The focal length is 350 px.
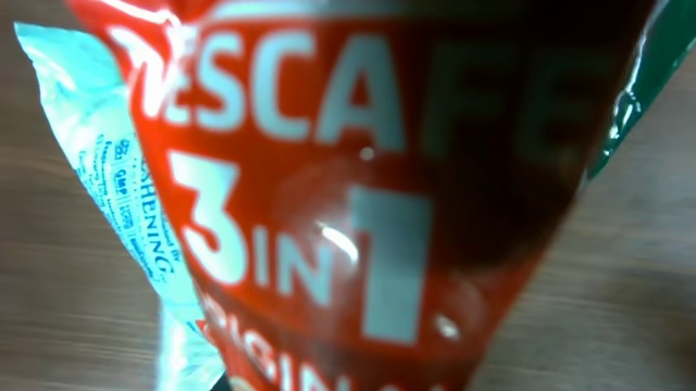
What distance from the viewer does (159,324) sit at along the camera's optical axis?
153 mm

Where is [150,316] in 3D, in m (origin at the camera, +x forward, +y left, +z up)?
(0.153, 0.086, -0.052)

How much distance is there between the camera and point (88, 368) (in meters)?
0.161

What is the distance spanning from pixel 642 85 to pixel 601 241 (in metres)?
0.054

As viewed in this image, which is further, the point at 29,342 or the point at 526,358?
the point at 29,342

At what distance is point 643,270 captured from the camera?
0.124 m

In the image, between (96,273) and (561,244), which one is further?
(96,273)

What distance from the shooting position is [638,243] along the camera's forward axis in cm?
12.3

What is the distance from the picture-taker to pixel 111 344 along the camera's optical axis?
0.158m

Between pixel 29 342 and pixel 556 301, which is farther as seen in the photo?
pixel 29 342

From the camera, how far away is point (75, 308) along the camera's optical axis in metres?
0.157

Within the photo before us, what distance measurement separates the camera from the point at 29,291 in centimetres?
15.8

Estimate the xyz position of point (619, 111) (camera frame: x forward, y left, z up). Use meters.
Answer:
(0.116, -0.090, 0.028)

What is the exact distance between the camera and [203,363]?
152 mm

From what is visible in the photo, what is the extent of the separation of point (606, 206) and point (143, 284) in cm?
18.4

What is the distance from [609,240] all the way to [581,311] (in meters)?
0.028

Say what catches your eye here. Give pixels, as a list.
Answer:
- packet (359, 196)

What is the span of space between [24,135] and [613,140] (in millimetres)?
228
